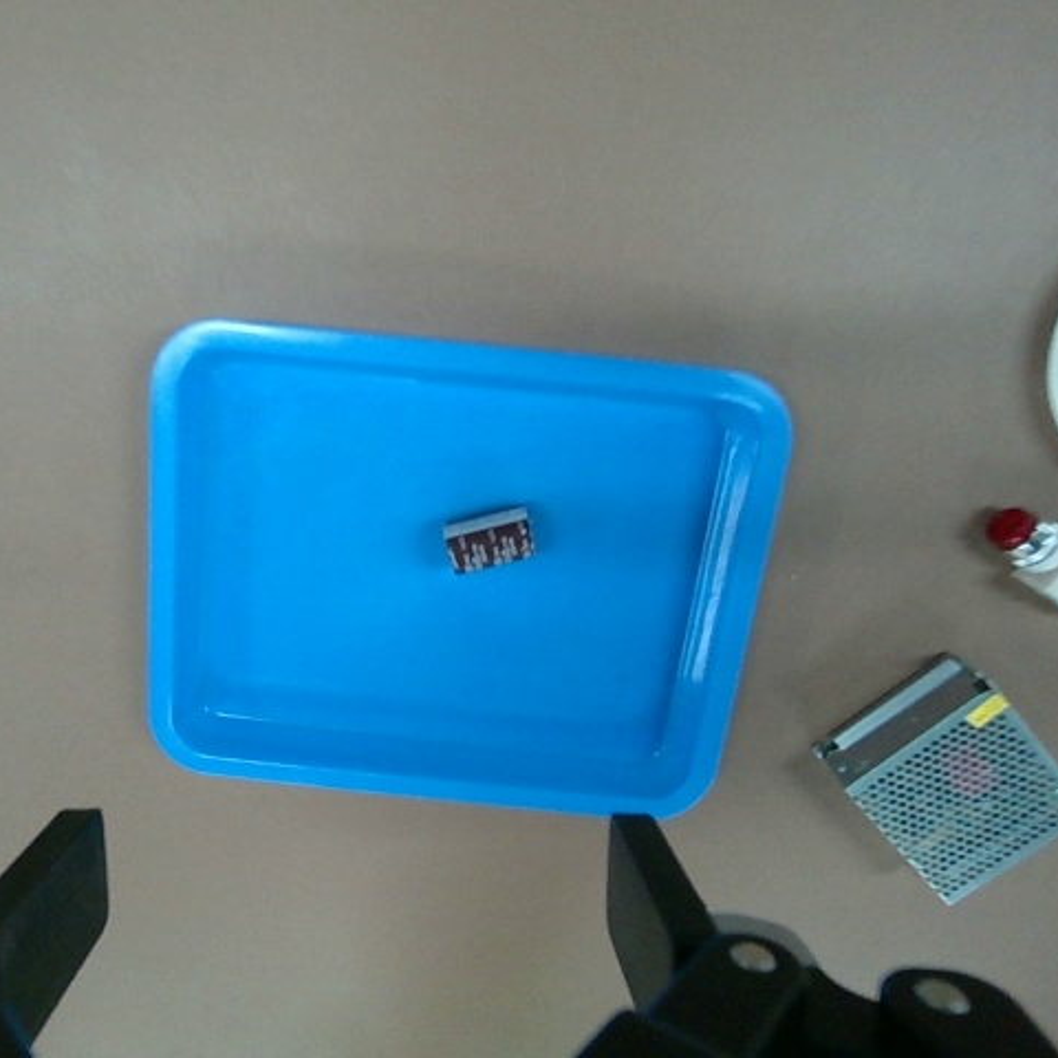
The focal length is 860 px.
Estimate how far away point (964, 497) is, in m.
0.478
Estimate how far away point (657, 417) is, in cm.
46.7
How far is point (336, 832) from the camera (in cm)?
55.0
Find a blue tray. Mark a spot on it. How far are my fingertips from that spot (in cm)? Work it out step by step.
Where the fingertips would meet: at (356, 861), depth ≈ 16.4 cm
Blue tray: at (322, 651), depth ≈ 51.2 cm
Ahead = object depth - fingertip depth = 51.2 - 16.4 = 34.8 cm
Right of the fingertips ≈ -4.2 cm
Down from the fingertips ≈ 0.5 cm
Distance = √(ahead² + right² + down²) = √(34.8² + (-4.2)² + 0.5²) = 35.1 cm
